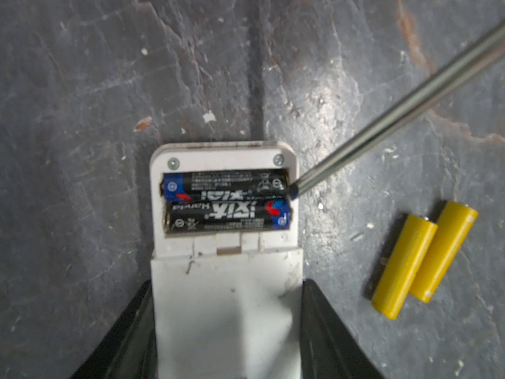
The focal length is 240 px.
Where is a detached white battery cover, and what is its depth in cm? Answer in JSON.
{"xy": [228, 277], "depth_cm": 8.3}
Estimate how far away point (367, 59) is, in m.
0.096
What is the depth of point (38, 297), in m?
0.094
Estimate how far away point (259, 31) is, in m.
0.090
